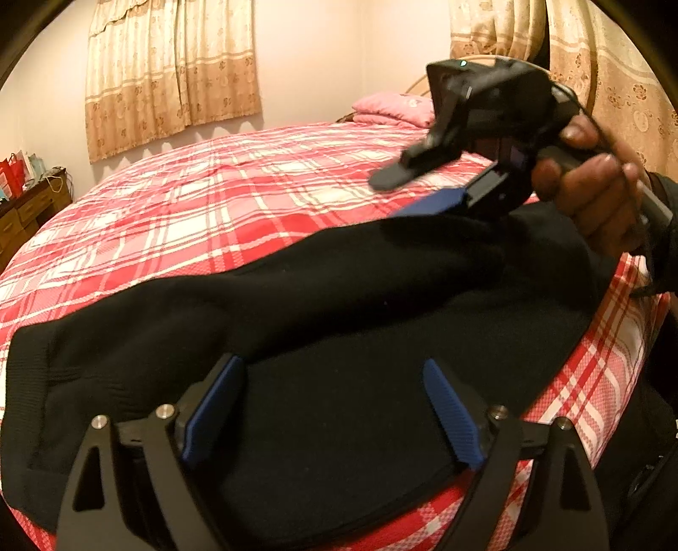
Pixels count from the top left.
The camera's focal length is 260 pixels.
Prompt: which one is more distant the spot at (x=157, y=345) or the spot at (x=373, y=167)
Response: spot at (x=373, y=167)

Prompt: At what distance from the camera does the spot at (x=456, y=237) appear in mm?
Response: 153

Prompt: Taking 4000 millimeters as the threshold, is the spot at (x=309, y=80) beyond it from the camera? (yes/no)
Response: No.

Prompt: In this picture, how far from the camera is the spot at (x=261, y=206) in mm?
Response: 254

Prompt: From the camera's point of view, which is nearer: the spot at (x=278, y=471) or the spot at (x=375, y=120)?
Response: spot at (x=278, y=471)

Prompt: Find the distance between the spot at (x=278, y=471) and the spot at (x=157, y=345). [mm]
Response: 80

